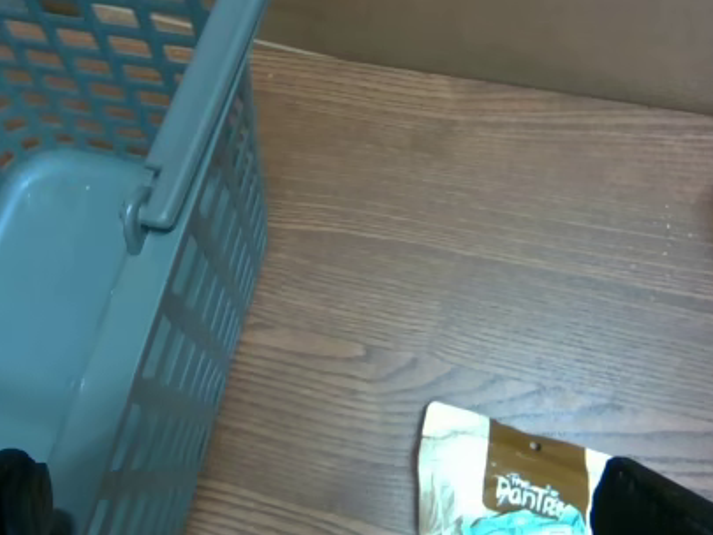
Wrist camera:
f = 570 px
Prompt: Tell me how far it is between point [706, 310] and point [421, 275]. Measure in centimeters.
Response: 21.1 cm

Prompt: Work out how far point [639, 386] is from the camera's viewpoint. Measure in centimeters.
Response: 42.4 cm

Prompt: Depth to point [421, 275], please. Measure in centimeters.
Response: 45.4 cm

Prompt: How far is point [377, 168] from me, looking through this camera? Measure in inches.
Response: 19.2 in

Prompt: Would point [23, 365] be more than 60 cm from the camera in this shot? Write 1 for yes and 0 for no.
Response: 0

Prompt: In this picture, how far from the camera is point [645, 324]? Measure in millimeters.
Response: 439 mm

